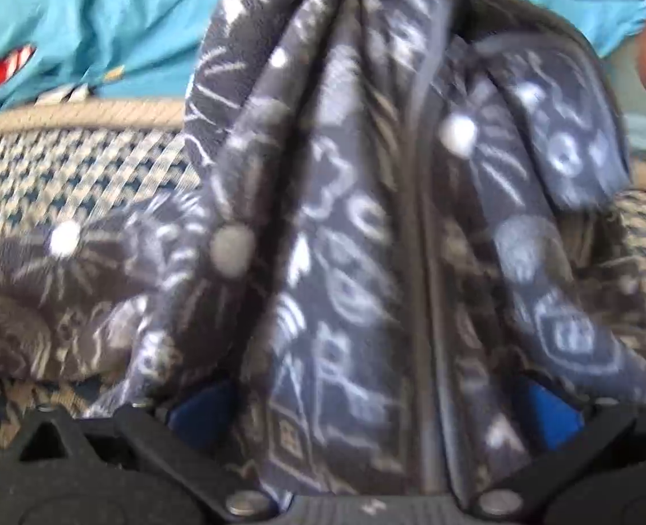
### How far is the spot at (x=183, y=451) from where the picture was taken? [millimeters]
Approximately 73 mm

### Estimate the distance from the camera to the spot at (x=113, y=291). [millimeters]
Approximately 167 mm

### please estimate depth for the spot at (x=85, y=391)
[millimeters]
Approximately 161 mm

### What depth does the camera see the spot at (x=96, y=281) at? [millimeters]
Approximately 164 mm

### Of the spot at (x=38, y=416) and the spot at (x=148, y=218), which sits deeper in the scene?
The spot at (x=148, y=218)

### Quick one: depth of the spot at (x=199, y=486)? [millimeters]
Approximately 63 mm

